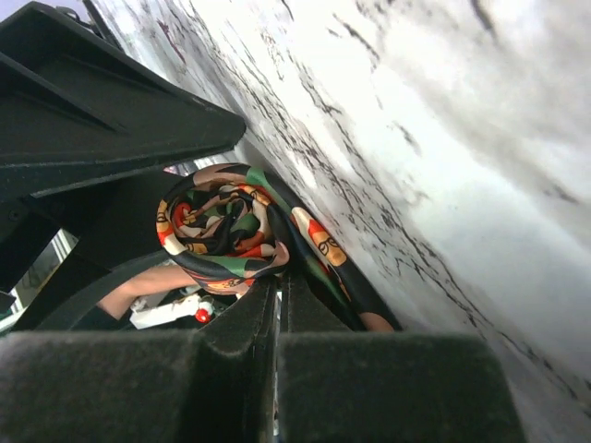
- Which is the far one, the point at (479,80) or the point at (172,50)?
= point at (172,50)
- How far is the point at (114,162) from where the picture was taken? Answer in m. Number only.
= 0.110
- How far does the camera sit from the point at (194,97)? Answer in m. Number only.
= 0.119
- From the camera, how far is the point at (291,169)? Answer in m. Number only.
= 0.111
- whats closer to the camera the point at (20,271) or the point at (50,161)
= point at (50,161)
